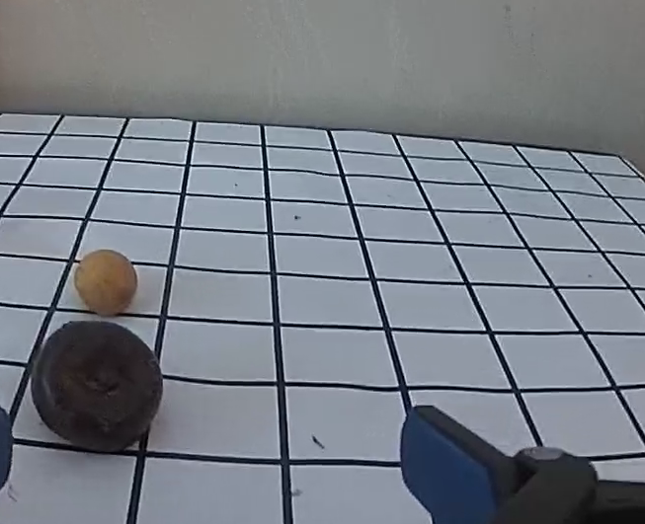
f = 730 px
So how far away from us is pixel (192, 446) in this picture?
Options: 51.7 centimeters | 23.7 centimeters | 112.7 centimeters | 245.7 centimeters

23.7 centimeters

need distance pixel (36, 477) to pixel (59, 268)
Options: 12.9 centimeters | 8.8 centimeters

12.9 centimeters

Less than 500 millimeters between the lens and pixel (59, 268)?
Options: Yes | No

Yes

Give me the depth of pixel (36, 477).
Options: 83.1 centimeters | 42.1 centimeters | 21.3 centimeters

21.3 centimeters

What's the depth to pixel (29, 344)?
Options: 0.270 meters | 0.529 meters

0.270 meters

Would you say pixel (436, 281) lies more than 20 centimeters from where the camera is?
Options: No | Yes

Yes

